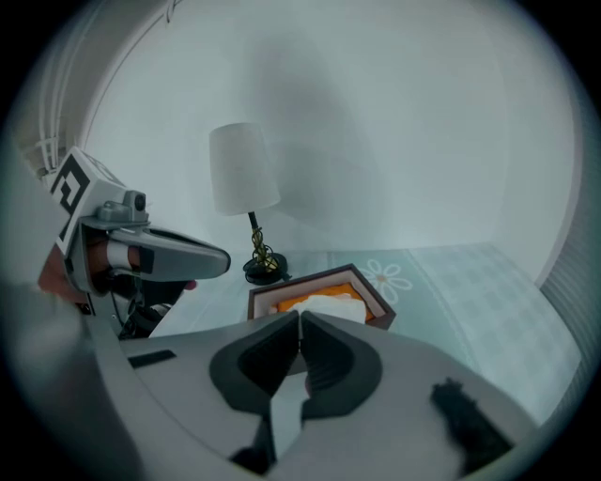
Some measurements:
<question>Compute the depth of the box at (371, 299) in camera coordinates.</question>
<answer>approx. 0.200 m</answer>
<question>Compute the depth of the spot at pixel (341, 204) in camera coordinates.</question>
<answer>approx. 0.406 m</answer>
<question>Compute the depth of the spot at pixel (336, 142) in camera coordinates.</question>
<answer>approx. 0.331 m</answer>
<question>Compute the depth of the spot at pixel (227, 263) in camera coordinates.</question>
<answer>approx. 0.130 m</answer>
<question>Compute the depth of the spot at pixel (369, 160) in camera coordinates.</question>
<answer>approx. 0.336 m</answer>
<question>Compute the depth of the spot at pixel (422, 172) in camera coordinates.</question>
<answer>approx. 0.317 m</answer>
